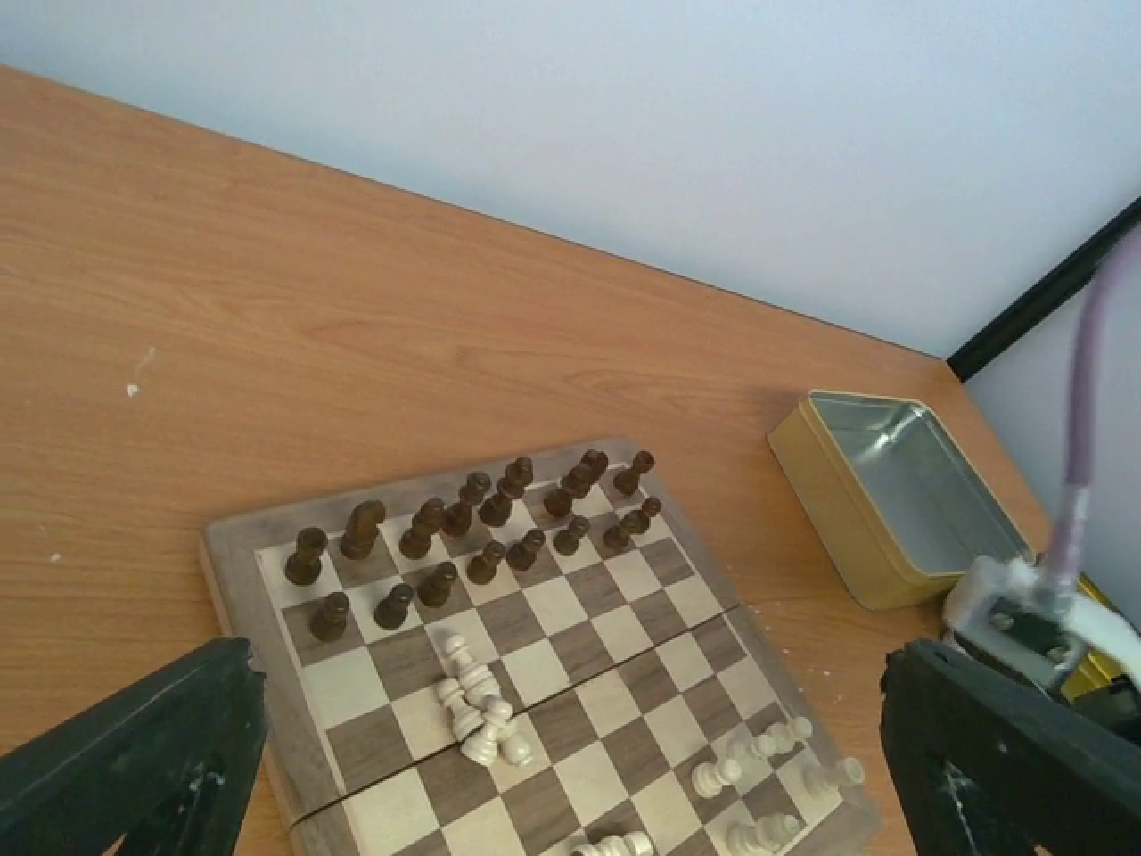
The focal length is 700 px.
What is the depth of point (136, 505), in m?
0.350
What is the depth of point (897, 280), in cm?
83.4
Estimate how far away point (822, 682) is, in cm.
47.6
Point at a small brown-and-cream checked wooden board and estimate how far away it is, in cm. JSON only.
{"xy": [639, 632], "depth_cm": 40.4}
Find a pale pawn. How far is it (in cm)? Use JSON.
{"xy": [710, 776], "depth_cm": 35.5}
